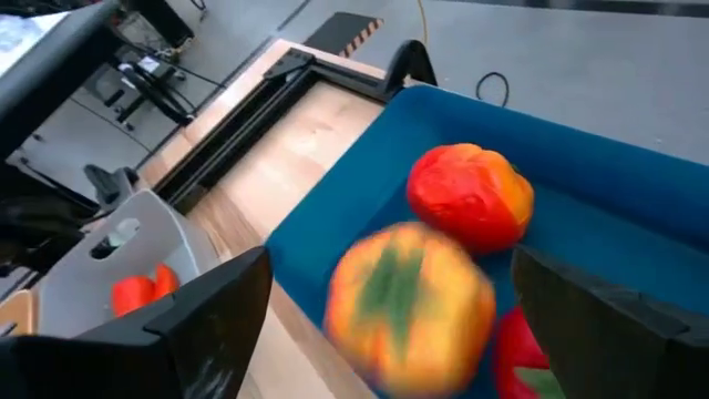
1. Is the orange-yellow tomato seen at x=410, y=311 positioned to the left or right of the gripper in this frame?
right
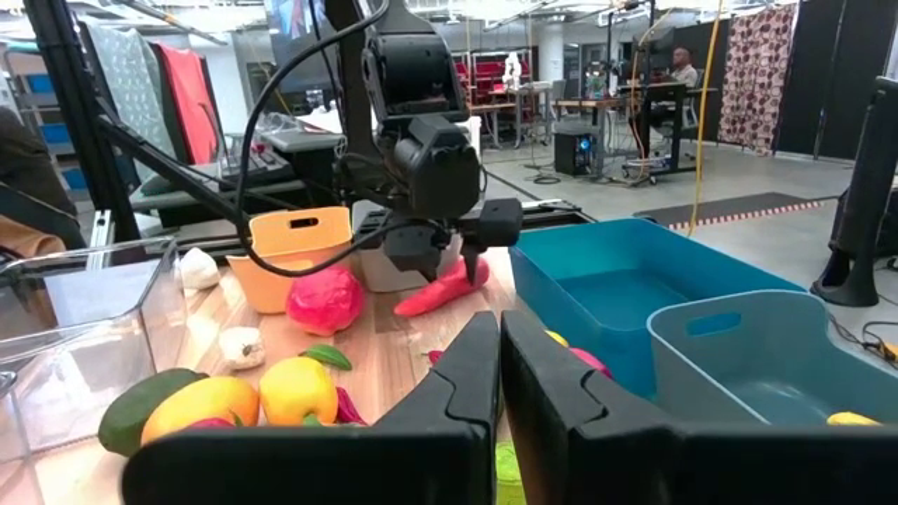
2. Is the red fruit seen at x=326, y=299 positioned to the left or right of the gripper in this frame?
left
